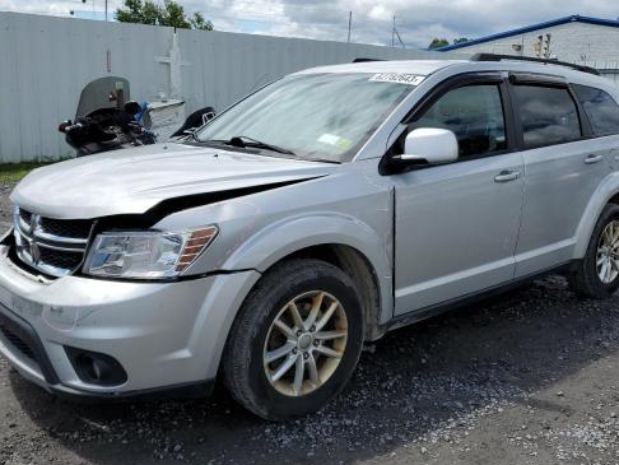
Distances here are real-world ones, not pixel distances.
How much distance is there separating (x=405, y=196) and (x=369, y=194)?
0.26m

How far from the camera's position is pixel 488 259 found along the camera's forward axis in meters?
4.25

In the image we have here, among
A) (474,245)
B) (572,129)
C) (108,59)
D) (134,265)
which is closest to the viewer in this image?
(134,265)

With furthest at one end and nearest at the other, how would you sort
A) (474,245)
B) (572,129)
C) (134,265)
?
(572,129) → (474,245) → (134,265)

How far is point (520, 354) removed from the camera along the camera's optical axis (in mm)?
4360

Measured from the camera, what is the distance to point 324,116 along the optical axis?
4015 mm

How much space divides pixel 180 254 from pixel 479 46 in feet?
110

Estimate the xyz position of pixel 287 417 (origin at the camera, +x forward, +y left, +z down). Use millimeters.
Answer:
(3329, 108, 904)

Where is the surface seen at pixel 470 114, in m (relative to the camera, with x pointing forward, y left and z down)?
(4.20, -1.00, -0.74)

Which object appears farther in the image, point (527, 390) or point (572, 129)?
point (572, 129)

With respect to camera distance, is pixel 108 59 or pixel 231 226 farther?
pixel 108 59

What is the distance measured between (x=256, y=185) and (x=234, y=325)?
66 centimetres

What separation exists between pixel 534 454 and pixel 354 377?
112 cm

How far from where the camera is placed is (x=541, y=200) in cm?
456

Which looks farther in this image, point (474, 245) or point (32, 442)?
point (474, 245)

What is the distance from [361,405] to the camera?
360 centimetres

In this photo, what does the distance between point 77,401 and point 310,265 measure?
1.20 meters

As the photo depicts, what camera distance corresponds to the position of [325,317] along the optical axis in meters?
3.39

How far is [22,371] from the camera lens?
3.17m

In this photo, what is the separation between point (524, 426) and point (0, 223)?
6.08 metres

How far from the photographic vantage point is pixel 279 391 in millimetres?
3268

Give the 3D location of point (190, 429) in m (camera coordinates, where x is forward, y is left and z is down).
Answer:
(3.32, 0.58, 0.96)

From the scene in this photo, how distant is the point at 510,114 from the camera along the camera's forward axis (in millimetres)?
4412
